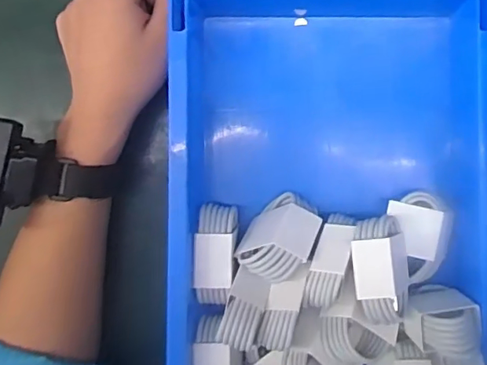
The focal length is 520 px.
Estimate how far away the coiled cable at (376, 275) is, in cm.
33.3
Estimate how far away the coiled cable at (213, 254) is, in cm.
34.4
